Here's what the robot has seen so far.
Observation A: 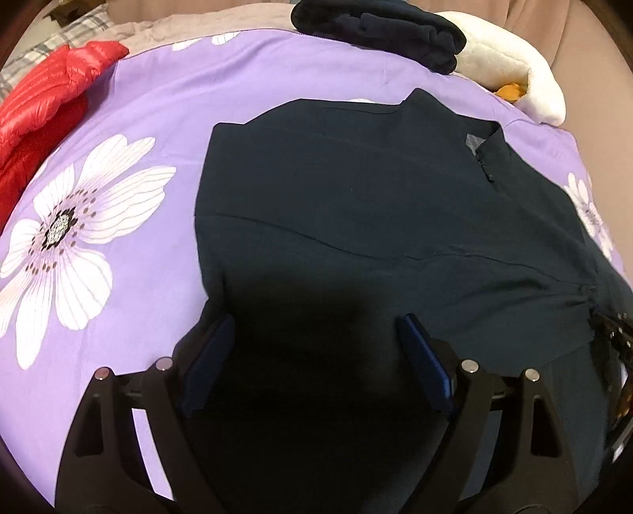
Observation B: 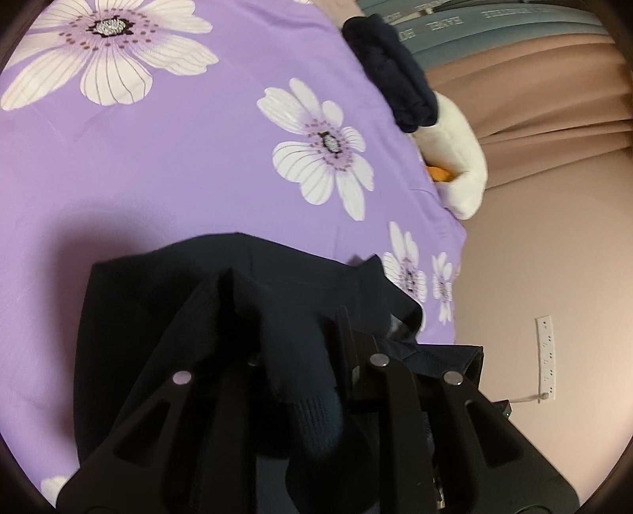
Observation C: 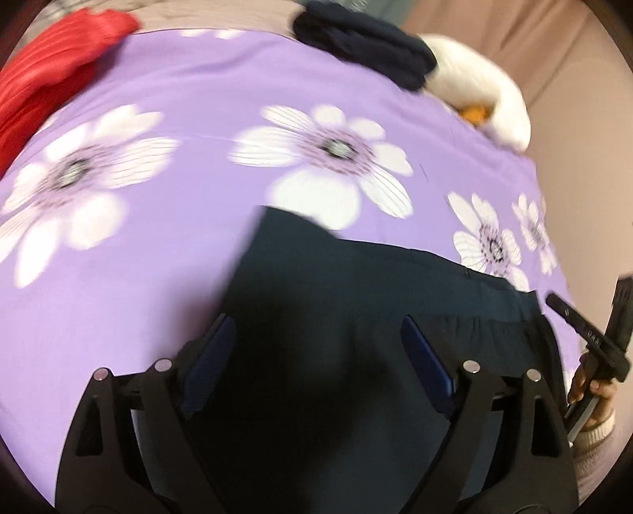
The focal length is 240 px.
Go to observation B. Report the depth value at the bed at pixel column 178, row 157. ~146 mm
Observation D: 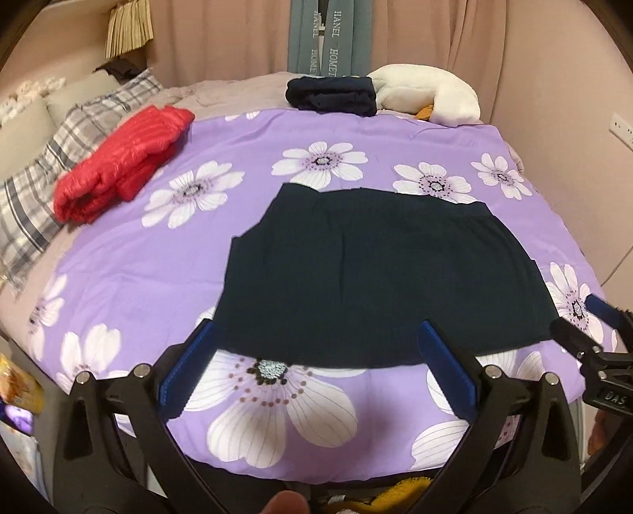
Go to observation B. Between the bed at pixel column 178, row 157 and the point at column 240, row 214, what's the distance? ~68 mm
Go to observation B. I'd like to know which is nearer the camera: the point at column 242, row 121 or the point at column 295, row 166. The point at column 242, row 121
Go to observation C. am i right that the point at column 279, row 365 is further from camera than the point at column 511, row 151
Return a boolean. False
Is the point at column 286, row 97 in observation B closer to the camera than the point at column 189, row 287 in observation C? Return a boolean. False
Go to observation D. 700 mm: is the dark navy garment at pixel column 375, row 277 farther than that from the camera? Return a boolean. False
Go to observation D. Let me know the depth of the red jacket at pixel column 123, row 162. ~468 mm
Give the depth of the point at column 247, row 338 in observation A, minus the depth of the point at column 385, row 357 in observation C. -50 mm
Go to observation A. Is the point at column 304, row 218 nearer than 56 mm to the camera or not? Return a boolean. False
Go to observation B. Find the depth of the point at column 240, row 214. ~185 mm
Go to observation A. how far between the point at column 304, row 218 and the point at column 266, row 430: ~108 mm
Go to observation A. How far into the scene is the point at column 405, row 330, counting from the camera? ~104 mm
